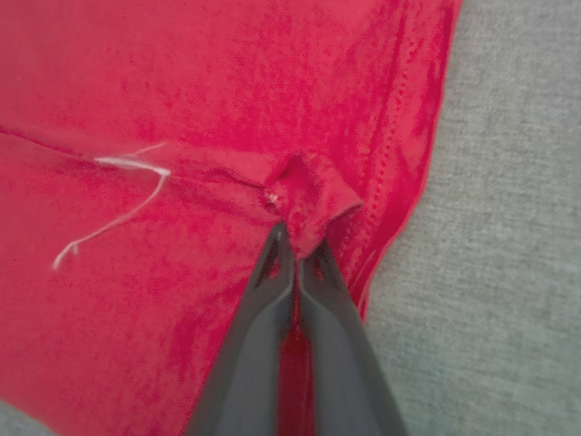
Of the point at (45, 313) and the point at (537, 403), which one is farther from the camera? the point at (45, 313)
the camera and the point at (466, 183) more than 0.18 metres apart? no
So how far is the point at (100, 341) from the point at (466, 183)? 0.114 metres
Please tell me the depth of the point at (394, 29) as seen from the camera. 0.108 metres
I need the actual distance from the point at (537, 403) to the point at (45, 313), not the on-screen one. 0.138 metres
Could you work out the distance between the point at (394, 29) and the point at (441, 75)? 0.021 metres
